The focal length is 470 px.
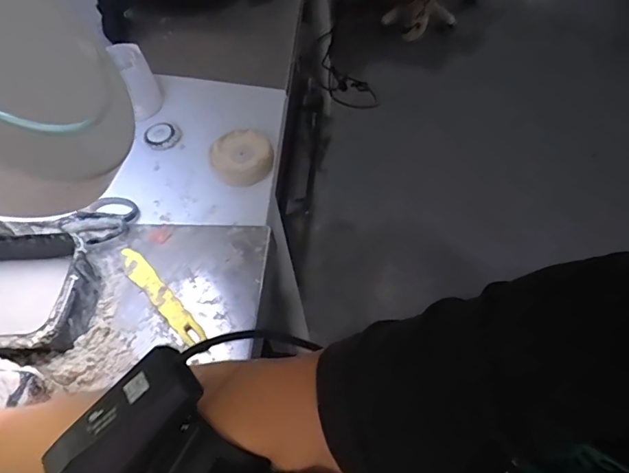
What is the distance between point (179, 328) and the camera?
49.6 centimetres

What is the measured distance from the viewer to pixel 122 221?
57.7 cm

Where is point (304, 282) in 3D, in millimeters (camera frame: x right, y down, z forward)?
(-33, 154, 1553)

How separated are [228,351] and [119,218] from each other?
0.23 metres

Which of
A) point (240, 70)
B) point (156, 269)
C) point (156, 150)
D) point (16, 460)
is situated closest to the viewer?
point (16, 460)

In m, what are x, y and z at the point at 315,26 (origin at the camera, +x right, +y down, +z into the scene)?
(0.003, -0.608, 1.355)

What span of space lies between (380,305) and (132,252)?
1163 millimetres

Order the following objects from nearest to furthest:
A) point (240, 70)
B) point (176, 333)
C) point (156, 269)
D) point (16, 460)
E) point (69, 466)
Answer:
point (69, 466), point (16, 460), point (176, 333), point (156, 269), point (240, 70)

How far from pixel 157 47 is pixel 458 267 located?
116.1 cm

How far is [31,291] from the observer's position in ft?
1.62

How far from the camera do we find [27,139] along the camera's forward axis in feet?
0.95

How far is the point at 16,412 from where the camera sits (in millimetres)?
305

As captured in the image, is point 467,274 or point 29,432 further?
point 467,274

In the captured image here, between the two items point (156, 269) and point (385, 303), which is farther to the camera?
point (385, 303)

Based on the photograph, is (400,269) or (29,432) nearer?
(29,432)

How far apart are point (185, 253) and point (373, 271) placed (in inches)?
42.39

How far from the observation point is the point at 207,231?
0.57 m

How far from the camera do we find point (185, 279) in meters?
0.54

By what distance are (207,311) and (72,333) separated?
0.14 m

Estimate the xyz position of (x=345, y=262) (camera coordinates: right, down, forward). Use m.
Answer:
(0.103, 0.085, 1.545)

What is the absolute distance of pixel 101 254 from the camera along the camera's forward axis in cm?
57.1

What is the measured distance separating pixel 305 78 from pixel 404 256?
66.4 centimetres

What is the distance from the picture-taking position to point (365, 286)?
5.198 feet
